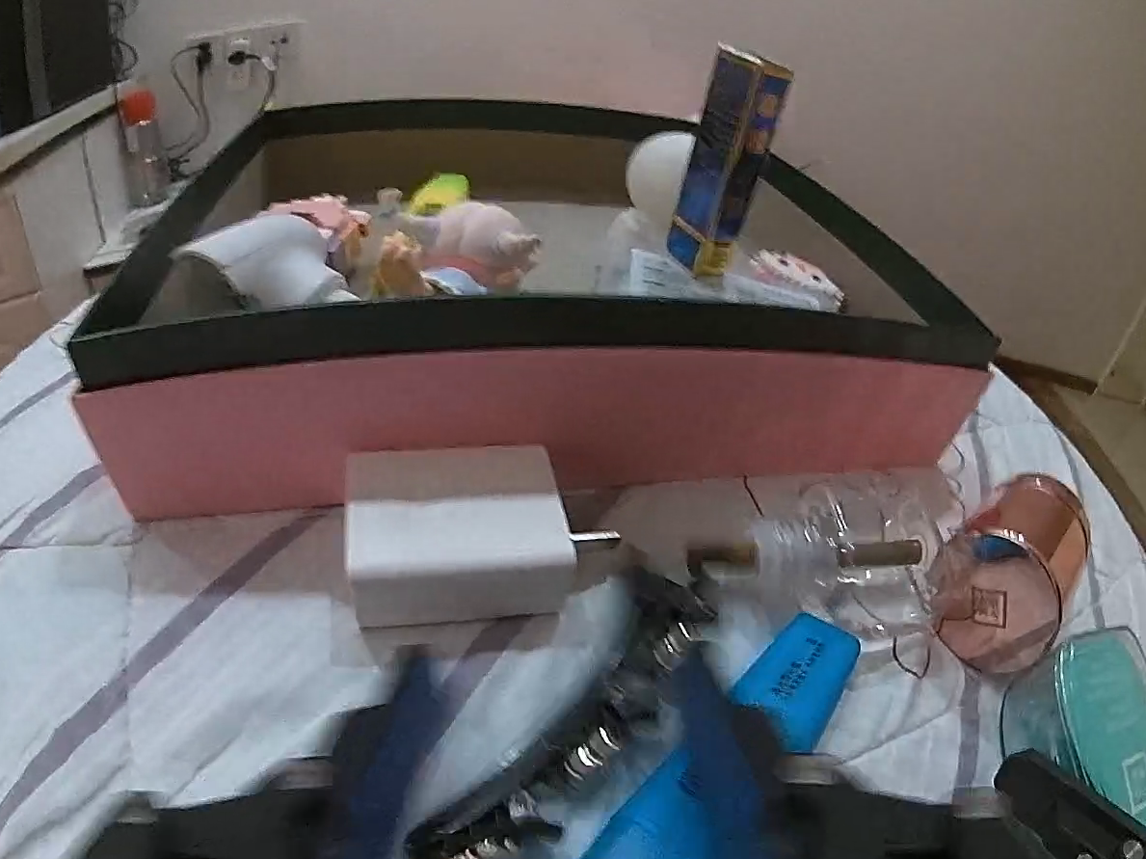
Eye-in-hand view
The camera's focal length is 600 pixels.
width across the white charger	48 millimeters
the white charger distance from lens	123 millimeters
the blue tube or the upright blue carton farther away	The upright blue carton
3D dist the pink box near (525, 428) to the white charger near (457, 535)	34 millimeters
